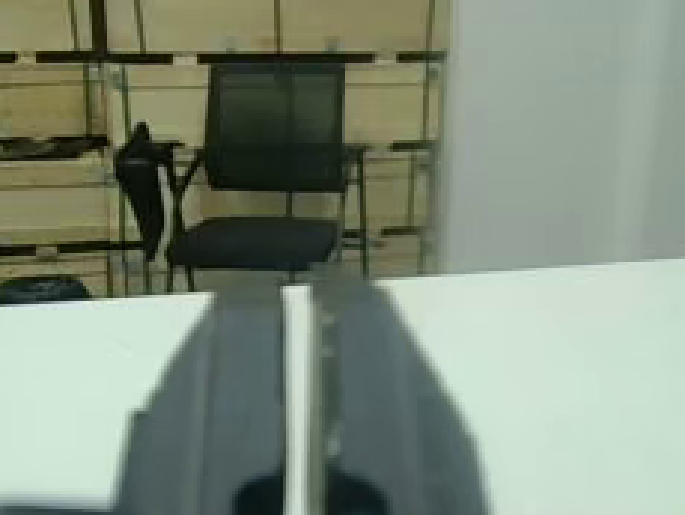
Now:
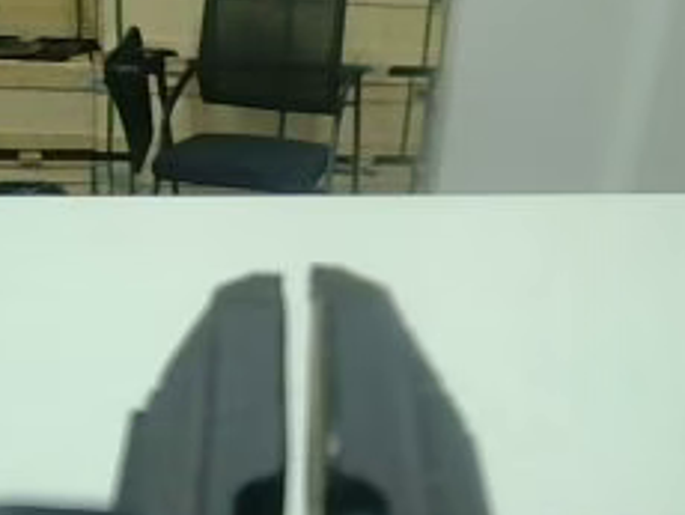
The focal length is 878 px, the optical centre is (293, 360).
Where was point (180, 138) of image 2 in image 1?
[191, 224]
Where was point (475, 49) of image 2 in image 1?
[471, 120]
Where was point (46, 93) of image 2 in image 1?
[59, 190]
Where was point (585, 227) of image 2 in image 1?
[590, 299]
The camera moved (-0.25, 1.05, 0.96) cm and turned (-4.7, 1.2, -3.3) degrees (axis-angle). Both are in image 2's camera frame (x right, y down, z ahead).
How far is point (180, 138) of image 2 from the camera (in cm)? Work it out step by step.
Same point in image 1: (191, 224)
Lens distortion: small
With the camera's turn undone = (191, 224) rotated by (4.7, -1.2, 3.3) degrees = (181, 142)
Shift in y = 142 - 138 = 4 px, too small to triangulate
Depth by eye: about 257.5 cm
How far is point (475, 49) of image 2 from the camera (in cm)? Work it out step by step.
Same point in image 1: (471, 120)
Lens distortion: small
With the camera's turn undone = (471, 120) rotated by (4.7, -1.2, 3.3) degrees = (472, 52)
Shift in x = 472 - 475 = -3 px, too small to triangulate
Depth by eye: about 278.2 cm
